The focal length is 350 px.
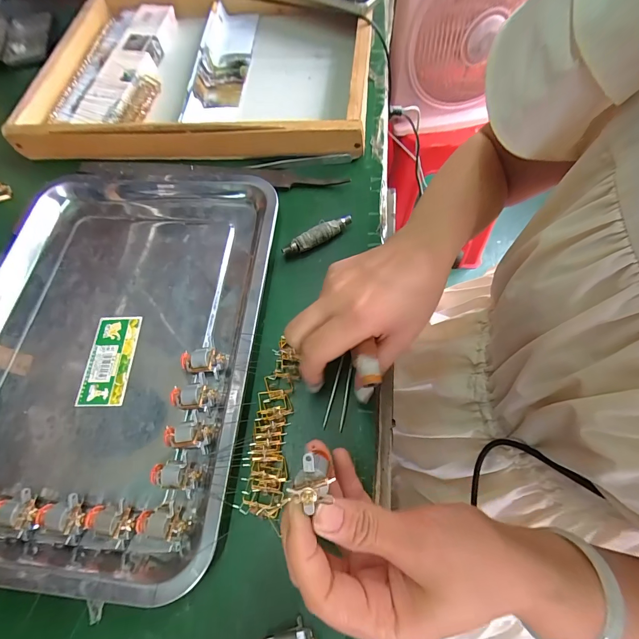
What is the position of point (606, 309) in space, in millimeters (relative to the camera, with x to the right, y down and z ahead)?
(160, -6, 192)

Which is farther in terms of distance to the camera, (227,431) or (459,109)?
(459,109)

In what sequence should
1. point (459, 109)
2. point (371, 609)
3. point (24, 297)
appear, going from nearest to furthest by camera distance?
point (371, 609), point (24, 297), point (459, 109)

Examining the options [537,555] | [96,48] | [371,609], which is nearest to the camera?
[371,609]

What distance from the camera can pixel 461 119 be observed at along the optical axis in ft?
2.65

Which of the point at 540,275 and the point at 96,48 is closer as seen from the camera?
the point at 540,275

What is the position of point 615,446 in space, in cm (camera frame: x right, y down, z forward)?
(15.9, 6.8, 18.6)

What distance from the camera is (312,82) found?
0.45 m

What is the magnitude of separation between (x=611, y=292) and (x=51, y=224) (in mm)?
481

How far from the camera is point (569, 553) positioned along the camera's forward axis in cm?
19.2

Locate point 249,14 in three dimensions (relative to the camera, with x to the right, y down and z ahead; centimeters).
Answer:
(-10.3, -44.8, 50.7)

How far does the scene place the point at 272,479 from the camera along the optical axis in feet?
0.78

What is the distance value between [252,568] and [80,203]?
0.39m

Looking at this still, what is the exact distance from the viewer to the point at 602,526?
0.30 m

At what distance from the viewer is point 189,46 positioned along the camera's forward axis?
559 mm

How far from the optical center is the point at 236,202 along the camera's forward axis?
1.168ft

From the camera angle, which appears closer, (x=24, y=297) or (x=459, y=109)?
(x=24, y=297)

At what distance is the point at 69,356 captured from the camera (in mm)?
301

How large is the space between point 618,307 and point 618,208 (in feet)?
0.18

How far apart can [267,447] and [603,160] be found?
27.7 cm

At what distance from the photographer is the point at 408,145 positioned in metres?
0.86

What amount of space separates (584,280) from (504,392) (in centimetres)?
13.3

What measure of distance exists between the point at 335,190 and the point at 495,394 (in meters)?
0.26
